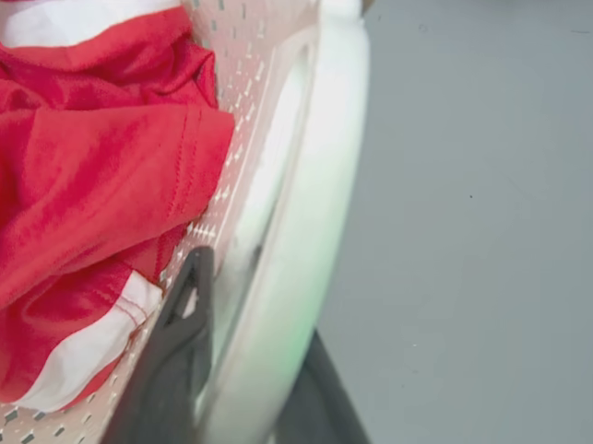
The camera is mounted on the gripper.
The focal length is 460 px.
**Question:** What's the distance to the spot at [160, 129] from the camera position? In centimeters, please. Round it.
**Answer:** 17 centimetres.

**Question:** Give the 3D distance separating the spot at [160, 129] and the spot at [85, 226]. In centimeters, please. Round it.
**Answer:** 5 centimetres.

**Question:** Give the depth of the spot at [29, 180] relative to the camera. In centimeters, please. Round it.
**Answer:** 15 centimetres.

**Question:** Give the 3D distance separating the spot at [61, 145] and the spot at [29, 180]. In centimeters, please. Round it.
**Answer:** 2 centimetres.

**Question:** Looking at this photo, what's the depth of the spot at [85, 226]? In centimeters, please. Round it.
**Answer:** 15 centimetres.

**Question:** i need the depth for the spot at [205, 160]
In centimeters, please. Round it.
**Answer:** 17 centimetres.

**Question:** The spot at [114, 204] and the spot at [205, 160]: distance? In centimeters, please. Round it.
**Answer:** 4 centimetres.

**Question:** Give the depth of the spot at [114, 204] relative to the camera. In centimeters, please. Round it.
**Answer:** 16 centimetres.

